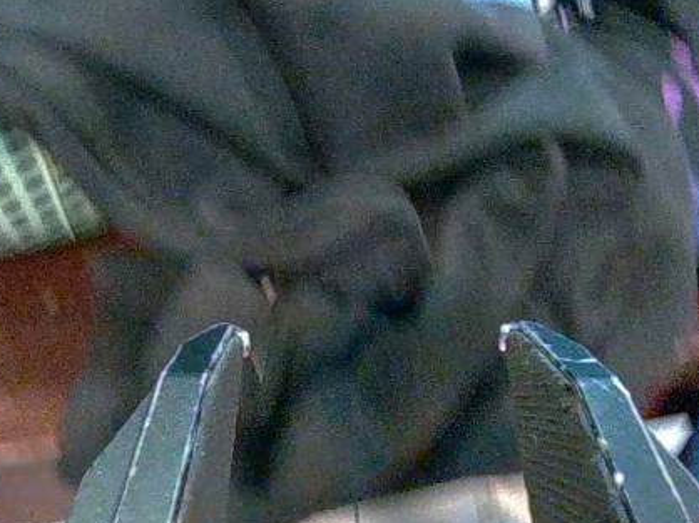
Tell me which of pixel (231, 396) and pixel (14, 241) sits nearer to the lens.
Pixel (231, 396)
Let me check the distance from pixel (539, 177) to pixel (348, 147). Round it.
5 cm
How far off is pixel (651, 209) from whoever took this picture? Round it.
19 cm
